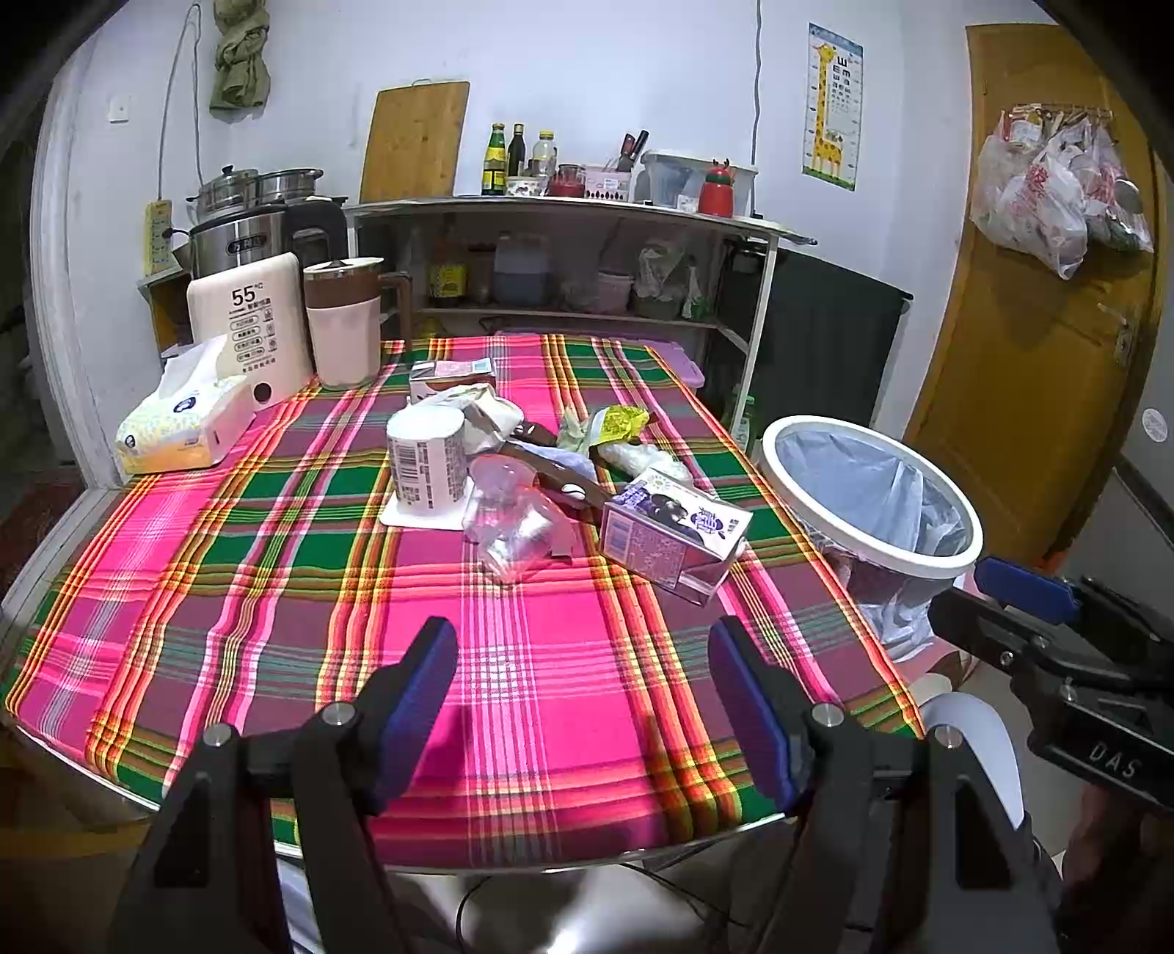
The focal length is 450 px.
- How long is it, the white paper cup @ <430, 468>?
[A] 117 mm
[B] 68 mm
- [B]
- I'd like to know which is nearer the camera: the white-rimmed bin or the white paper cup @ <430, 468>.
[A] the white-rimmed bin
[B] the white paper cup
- [B]
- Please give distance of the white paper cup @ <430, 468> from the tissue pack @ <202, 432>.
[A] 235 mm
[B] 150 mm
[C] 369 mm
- [A]
